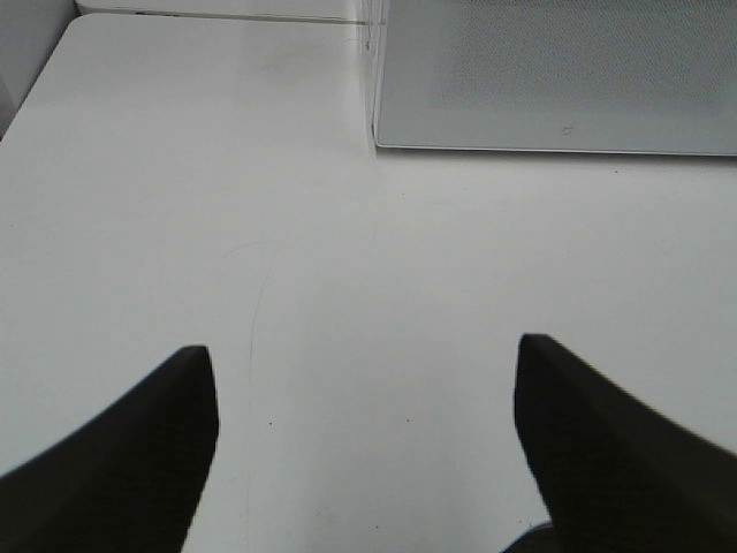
find the forward offset of the white microwave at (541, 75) from the fingertips along the tool axis
Give it in cm.
roughly 36.2cm

Up or down, and how much, to bring the fingers in line with the white microwave in the wrist camera picture, in cm?
4.2cm up

Is the gripper to the left of the white microwave in the image? Answer yes or no.
yes

